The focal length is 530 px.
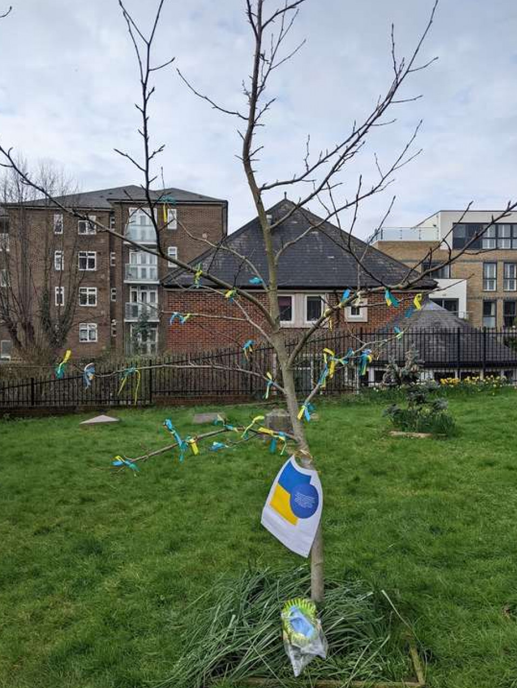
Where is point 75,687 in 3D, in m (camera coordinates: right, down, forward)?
(-0.95, 1.79, 2.76)

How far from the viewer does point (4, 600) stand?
377 cm

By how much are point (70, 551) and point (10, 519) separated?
1.37m

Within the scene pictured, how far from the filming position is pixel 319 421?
33.6 feet

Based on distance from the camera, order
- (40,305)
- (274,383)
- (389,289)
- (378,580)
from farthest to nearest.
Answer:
(40,305) > (378,580) > (274,383) > (389,289)

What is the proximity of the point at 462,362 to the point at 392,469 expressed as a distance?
947 cm

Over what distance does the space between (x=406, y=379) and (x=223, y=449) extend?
3.71m

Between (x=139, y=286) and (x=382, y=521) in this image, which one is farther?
(x=139, y=286)

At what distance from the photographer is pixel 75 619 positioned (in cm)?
348

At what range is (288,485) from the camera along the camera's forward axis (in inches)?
104

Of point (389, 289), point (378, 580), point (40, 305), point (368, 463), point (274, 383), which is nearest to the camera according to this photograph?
point (389, 289)

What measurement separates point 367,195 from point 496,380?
499 inches

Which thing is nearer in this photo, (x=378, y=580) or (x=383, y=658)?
(x=383, y=658)

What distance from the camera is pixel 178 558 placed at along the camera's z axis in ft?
14.0

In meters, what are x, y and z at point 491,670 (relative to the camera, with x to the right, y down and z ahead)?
(1.18, 1.66, 2.68)

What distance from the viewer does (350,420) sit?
1017 cm

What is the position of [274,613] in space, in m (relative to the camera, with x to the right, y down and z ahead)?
(0.09, 1.51, 2.95)

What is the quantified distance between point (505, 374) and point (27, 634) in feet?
49.2

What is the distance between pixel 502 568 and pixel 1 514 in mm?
4887

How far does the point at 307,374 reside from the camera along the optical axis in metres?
14.7

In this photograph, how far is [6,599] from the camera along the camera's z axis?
379cm

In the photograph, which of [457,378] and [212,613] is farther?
[457,378]

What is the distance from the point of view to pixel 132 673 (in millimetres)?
2841
